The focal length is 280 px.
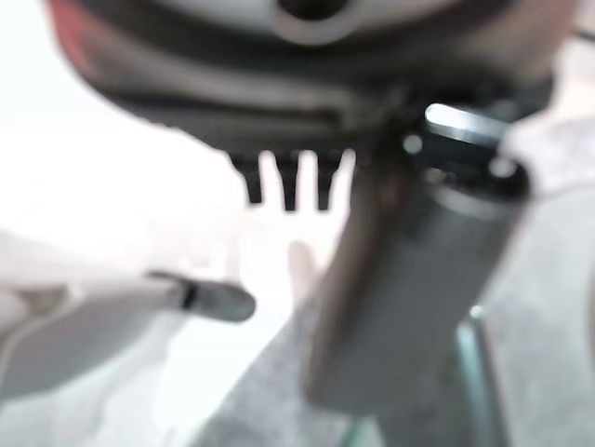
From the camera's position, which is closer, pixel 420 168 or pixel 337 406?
pixel 420 168

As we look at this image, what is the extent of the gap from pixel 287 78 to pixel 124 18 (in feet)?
0.081

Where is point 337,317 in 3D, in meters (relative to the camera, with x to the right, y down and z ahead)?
(0.007, 0.021, 0.071)

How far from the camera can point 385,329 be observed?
65 mm

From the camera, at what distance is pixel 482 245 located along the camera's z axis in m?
0.045

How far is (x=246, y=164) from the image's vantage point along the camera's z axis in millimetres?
118

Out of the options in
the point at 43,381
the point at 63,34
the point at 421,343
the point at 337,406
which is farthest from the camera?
the point at 43,381

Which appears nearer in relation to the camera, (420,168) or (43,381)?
(420,168)

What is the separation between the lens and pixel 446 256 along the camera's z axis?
1.88 inches

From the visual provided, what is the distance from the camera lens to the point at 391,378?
83 mm

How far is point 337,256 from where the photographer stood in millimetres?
71

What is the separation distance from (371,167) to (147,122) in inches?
1.83

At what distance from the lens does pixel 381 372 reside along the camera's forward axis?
81mm

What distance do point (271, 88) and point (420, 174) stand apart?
0.029 m

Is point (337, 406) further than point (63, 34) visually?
Yes

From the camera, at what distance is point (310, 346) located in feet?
0.281

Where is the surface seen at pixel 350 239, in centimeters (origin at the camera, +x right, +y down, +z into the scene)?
(0.9, 0.1, 6.4)

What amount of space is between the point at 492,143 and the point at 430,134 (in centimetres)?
1.0

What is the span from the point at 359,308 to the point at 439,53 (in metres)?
0.050

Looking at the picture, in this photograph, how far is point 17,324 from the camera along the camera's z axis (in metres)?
0.143

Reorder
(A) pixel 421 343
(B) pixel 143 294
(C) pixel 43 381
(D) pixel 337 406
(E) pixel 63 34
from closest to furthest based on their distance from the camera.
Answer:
(E) pixel 63 34, (A) pixel 421 343, (D) pixel 337 406, (C) pixel 43 381, (B) pixel 143 294

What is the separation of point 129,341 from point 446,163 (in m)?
0.347

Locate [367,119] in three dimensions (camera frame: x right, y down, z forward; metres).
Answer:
(0.011, -0.022, 0.054)
